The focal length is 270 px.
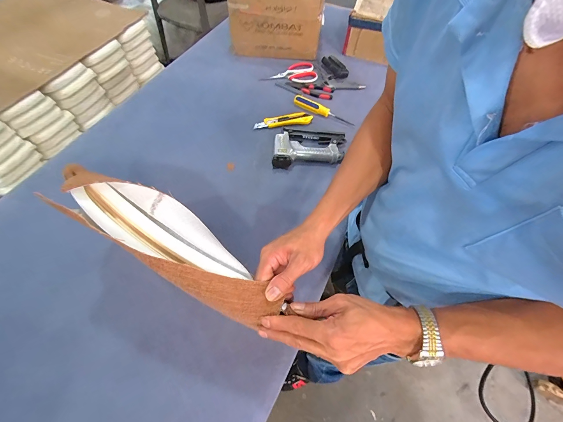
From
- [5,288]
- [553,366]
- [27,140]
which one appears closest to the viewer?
[553,366]

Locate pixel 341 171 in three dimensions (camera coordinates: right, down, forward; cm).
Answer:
(8.9, -5.9, 39.4)

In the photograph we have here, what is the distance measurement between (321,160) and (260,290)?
0.448 meters

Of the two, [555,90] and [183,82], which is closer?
[555,90]

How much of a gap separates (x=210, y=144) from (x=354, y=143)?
459 millimetres

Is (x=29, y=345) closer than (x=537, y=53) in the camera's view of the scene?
No

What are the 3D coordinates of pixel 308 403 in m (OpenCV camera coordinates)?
(0.106, 0.764, 1.051)

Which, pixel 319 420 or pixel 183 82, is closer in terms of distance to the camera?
pixel 183 82

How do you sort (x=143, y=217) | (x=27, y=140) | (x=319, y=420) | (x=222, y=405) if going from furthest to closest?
(x=27, y=140) > (x=319, y=420) > (x=222, y=405) > (x=143, y=217)

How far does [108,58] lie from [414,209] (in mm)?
1676

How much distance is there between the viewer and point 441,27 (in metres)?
0.213

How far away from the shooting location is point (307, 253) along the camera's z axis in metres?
0.343

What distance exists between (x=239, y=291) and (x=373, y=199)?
0.244m

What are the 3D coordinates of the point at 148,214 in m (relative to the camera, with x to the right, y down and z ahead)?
(-0.185, 0.005, 0.369)

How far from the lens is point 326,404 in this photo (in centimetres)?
105.0

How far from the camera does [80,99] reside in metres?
1.346

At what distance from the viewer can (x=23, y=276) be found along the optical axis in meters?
0.514

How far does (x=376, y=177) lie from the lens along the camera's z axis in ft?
1.285

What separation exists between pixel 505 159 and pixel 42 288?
71.9 centimetres

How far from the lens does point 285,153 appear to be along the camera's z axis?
0.662m

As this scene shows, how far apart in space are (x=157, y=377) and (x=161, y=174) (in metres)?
0.433

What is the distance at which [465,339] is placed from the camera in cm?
27.7

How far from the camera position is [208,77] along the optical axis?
86.1cm
